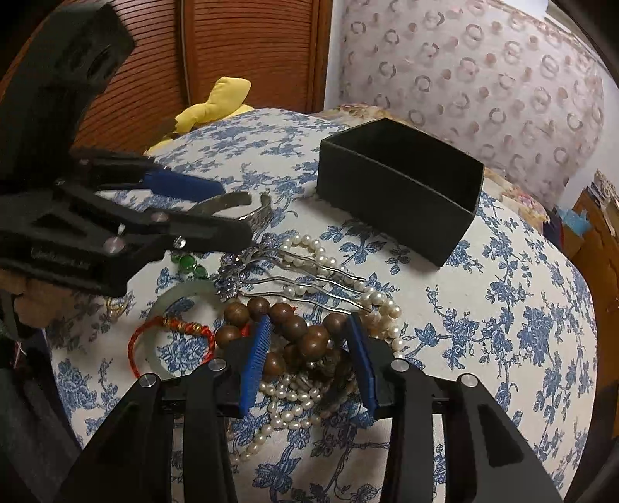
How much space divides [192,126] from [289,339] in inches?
24.42

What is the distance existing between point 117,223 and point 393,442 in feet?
0.385

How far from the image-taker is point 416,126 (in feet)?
5.373

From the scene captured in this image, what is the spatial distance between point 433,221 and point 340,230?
0.074 metres

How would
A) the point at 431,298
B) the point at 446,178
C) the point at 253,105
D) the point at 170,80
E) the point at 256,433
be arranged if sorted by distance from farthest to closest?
the point at 253,105 > the point at 170,80 > the point at 446,178 > the point at 431,298 > the point at 256,433

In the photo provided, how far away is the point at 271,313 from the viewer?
124mm

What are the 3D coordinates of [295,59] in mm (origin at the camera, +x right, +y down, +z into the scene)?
(-62, -1000, 864)

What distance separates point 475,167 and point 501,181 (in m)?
1.133

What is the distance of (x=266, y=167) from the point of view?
24.9 centimetres

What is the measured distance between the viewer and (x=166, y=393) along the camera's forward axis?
6.2 cm

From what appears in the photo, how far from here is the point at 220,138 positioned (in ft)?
1.008

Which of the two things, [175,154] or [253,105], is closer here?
[175,154]

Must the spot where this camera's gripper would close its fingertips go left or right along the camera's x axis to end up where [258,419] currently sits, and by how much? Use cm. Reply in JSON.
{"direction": "left", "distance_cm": 2.7}

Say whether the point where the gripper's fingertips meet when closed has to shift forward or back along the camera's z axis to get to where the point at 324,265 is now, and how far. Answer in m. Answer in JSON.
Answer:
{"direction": "forward", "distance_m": 0.035}

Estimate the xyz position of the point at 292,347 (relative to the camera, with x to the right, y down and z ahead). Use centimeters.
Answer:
(-0.8, 4.5, 11.8)

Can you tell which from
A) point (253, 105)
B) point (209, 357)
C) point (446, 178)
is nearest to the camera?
point (209, 357)

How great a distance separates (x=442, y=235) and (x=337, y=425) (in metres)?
0.140

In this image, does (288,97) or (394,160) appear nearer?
(394,160)

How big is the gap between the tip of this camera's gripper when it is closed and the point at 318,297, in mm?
27

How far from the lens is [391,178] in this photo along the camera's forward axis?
152 mm

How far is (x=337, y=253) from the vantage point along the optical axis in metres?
0.175

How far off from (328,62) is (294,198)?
2.222m

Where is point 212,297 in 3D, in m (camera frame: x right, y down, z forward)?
(-0.063, 0.024, 0.147)

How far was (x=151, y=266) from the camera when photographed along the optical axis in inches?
6.27

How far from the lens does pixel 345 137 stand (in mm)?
193

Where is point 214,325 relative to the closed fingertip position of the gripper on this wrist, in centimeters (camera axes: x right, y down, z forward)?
(-5.9, 0.3, 0.6)

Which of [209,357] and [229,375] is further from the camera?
[209,357]
